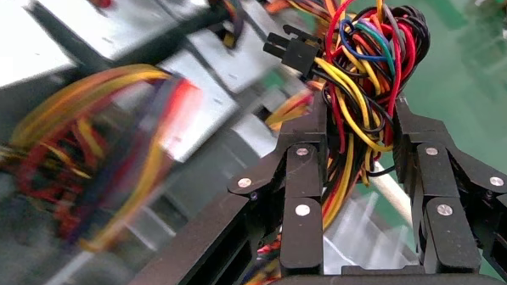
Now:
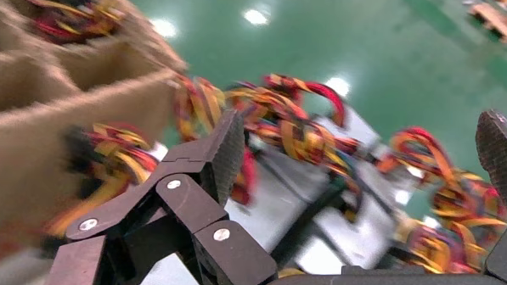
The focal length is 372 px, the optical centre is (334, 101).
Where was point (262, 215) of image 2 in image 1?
[125, 21]
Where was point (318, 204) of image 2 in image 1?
[192, 24]
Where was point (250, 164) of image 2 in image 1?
out of view
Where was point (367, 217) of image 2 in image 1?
[247, 47]
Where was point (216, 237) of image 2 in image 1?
on the gripper
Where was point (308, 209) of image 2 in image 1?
[181, 27]
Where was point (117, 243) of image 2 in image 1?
on the gripper
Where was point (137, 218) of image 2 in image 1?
on the gripper
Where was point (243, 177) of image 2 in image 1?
out of view
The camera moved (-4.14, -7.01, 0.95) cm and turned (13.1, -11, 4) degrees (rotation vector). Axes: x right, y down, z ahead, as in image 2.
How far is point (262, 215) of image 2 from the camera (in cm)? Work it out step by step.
In image 1: (125, 21)
Lens distortion: small
With the camera's turn undone = (125, 21) rotated by (-13.1, 11, -4) degrees = (212, 121)
Disparity in y = 121 - 215 = -94 px
Pixels from centre = 121 - 101 = 20 px
Depth = (focal length * move down - pixels from centre * move ahead) / disparity = (372 * (-7.01) - 20 * 0.95) / (-94) = (-2607.72 - 19) / (-94) = -2626.72 / (-94) = 27.9 cm
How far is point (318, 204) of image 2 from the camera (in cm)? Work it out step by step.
In image 1: (192, 24)
Lens distortion: small
With the camera's turn undone = (192, 24) rotated by (-13.1, 11, -4) degrees = (269, 119)
Disparity in y = 119 - 204 = -85 px
Pixels from centre = 119 - 101 = 18 px
Depth = (focal length * move down - pixels from centre * move ahead) / disparity = (372 * (-7.01) - 18 * 0.95) / (-85) = (-2607.72 - 17.1) / (-85) = -2624.82 / (-85) = 30.9 cm
